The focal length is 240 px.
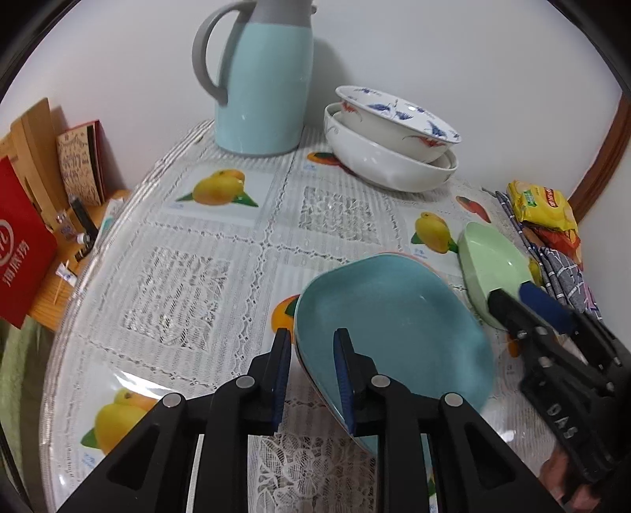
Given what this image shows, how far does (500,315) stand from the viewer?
11.7cm

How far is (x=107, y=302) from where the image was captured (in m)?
0.14

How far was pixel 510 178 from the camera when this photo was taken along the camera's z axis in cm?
39.5

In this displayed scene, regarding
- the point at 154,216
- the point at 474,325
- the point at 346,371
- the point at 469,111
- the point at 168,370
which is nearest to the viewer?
the point at 346,371

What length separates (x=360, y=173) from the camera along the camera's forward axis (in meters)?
0.27

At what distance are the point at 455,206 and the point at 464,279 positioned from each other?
0.15 metres

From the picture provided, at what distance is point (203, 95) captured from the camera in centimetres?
31.1

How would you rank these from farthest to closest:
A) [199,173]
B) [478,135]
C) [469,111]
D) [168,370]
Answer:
1. [478,135]
2. [469,111]
3. [199,173]
4. [168,370]

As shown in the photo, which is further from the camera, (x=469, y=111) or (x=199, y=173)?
(x=469, y=111)

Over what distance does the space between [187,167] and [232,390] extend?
10.86 inches

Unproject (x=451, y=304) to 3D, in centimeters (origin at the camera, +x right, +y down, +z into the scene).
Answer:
(11.4, 2.4, 17.3)

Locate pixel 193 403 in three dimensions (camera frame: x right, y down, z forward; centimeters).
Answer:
(-4.0, 4.4, 6.7)

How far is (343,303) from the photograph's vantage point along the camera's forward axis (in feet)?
0.56

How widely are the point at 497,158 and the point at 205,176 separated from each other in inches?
21.98

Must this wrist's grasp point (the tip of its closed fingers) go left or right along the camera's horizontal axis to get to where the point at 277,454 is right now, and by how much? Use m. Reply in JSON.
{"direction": "left", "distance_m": 0.021}

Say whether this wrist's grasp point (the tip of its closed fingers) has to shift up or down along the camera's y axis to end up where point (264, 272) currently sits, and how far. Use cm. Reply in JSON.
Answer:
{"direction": "up", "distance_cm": 3.7}

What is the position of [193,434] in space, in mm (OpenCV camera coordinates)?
(-39, 52, 60)

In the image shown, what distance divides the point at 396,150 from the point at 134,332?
0.30 meters

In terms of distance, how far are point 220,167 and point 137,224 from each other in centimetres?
12.1

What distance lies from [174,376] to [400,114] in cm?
44.3

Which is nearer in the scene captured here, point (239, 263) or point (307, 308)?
point (307, 308)

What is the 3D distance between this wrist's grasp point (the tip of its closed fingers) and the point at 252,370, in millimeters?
53

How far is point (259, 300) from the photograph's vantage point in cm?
17.6

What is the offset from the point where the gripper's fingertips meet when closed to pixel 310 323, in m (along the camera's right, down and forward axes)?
(0.000, -0.004, 0.022)

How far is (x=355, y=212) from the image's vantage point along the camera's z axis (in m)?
0.25

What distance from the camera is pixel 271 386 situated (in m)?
0.07
